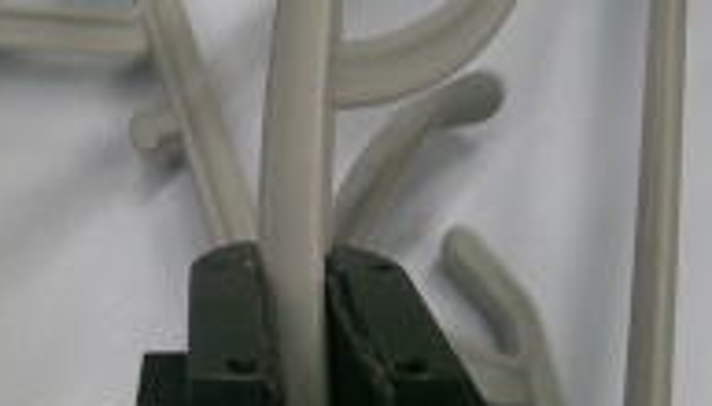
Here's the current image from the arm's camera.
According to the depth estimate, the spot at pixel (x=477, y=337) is 181 millimetres from the camera.
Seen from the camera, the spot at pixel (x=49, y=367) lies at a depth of 154 millimetres.
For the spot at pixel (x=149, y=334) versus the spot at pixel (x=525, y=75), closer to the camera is the spot at pixel (x=149, y=334).
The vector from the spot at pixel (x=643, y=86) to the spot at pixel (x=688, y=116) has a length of 13 millimetres.
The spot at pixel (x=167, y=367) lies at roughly 88 millimetres from the camera.
